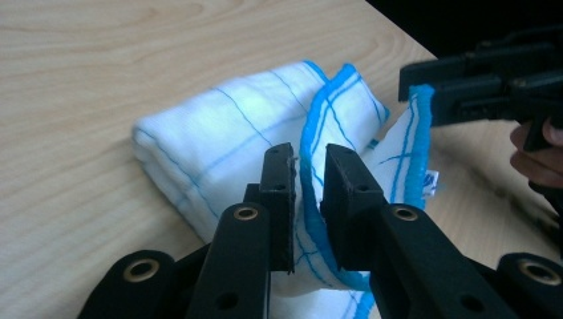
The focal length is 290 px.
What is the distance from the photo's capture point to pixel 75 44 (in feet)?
0.546

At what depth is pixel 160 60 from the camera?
185 mm

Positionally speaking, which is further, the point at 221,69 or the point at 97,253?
the point at 221,69

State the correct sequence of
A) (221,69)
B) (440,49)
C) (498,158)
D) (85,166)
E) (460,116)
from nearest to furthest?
1. (85,166)
2. (460,116)
3. (221,69)
4. (498,158)
5. (440,49)

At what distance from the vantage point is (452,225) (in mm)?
202

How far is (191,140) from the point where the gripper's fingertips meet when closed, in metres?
0.053

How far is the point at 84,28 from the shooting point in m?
0.176

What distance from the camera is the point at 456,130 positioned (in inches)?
11.32

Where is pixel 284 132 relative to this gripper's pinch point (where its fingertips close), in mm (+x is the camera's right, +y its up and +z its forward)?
(-8, 22, 40)

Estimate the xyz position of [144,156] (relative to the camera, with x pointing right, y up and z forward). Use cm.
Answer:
(-6.2, 0.2, 13.0)

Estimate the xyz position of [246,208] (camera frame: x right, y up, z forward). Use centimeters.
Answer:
(-0.9, -1.2, 7.2)

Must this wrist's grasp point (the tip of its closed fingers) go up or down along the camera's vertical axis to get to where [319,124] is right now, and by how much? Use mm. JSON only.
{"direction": "up", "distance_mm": 24}

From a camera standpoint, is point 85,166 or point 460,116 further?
point 460,116

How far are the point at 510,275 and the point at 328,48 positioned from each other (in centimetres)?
26.6

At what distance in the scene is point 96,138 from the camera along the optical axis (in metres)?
0.138

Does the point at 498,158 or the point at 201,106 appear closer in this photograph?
the point at 201,106

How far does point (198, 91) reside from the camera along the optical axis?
7.19 inches

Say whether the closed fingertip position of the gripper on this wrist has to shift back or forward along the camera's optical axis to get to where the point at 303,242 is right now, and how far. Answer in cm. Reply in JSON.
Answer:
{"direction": "back", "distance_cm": 2.0}

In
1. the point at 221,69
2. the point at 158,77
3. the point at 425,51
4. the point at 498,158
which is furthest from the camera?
the point at 425,51

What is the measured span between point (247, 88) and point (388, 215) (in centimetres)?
11.2

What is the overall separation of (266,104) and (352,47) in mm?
195

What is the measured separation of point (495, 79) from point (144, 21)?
221 mm

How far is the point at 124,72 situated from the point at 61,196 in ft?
0.274

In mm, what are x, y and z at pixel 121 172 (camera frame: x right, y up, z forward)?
(-74, -6, 133)

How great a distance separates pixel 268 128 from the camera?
0.149 meters

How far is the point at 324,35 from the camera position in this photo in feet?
0.975

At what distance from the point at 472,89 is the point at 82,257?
193mm
